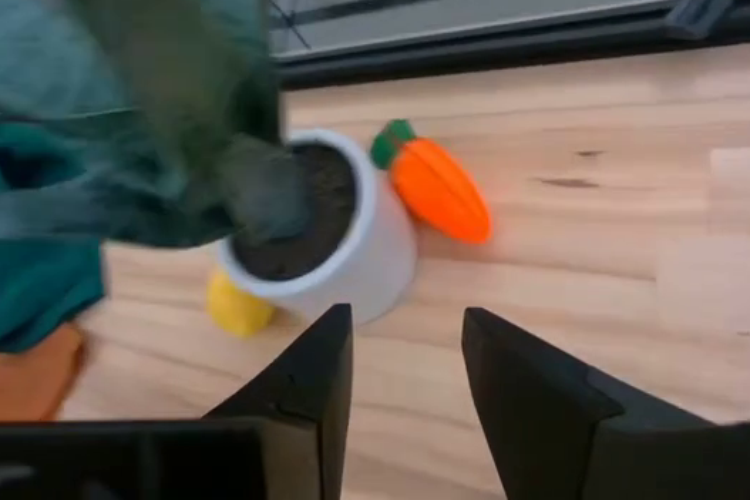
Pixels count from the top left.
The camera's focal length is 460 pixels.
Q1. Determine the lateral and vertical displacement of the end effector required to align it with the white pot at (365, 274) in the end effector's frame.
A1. The sideways and vertical offset from the gripper's axis to the white pot at (365, 274) is 0.6 centimetres left and 3.8 centimetres down.

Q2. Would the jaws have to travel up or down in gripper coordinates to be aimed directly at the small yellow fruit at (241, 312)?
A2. To aim directly at the small yellow fruit at (241, 312), the end effector must shift, in its own frame, down.

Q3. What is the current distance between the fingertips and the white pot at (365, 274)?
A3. Measured from the fingertips, the white pot at (365, 274) is 12.4 centimetres away.

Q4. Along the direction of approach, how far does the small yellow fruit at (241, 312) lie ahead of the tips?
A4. The forward distance from the fingertips along the gripper's pointing direction to the small yellow fruit at (241, 312) is 15.3 centimetres.

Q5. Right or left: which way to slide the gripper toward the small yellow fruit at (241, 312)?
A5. In this image, the small yellow fruit at (241, 312) sits on the gripper's left.

